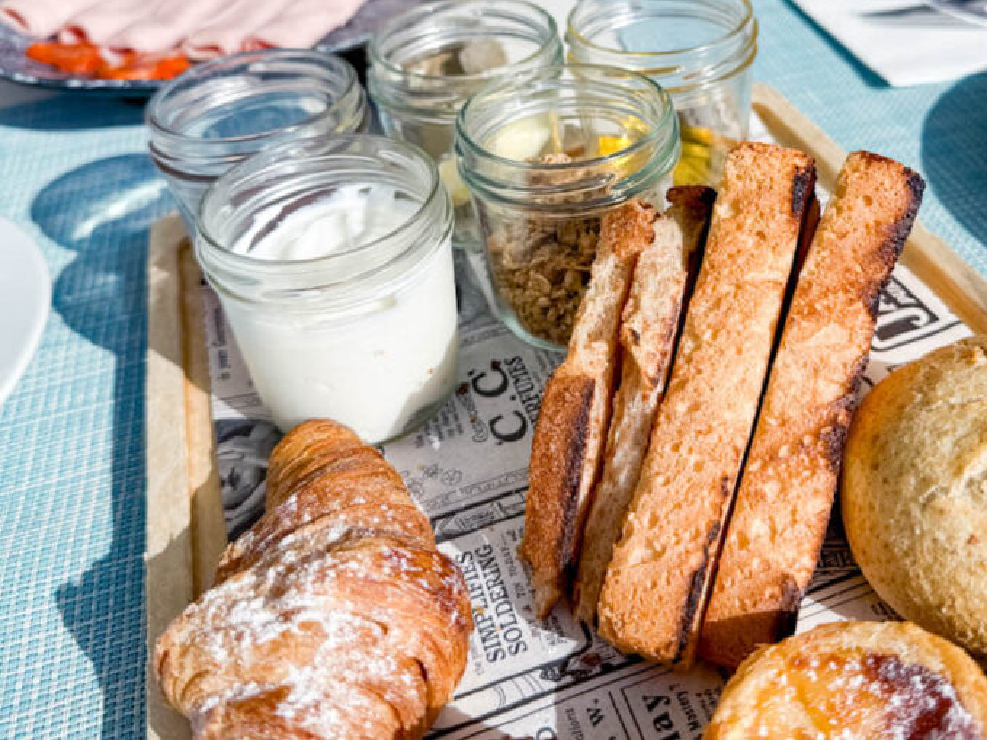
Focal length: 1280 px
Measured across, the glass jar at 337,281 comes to 6.7 cm.
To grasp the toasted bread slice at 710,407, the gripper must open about 2.3 cm.
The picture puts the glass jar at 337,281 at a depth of 34.5 cm.
